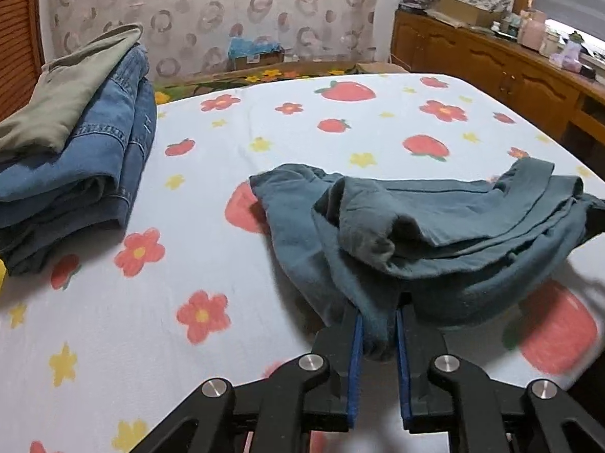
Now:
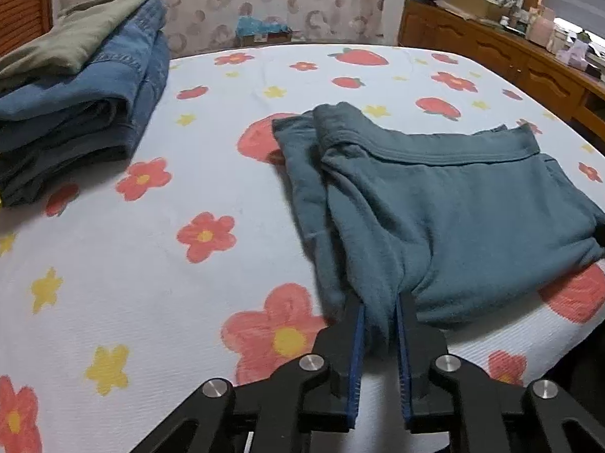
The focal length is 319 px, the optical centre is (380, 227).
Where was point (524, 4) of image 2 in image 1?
[515, 8]
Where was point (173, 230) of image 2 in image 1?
[173, 309]
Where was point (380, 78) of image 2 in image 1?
[367, 116]
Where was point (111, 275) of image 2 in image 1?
[122, 354]
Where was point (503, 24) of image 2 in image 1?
[495, 30]
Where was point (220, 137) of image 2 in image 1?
[209, 203]
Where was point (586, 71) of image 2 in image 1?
[580, 72]
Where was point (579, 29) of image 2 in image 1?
[571, 30]
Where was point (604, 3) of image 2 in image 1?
[594, 2]
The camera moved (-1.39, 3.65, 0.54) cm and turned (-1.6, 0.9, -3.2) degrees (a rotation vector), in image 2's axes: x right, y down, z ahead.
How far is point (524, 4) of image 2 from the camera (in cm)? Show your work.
In image 1: (515, 8)
Lens distortion: too large to triangulate
Depth ≈ 152.2 cm
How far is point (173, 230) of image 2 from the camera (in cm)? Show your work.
In image 1: (173, 309)
Lens distortion: too large to triangulate
Depth ≈ 15.1 cm
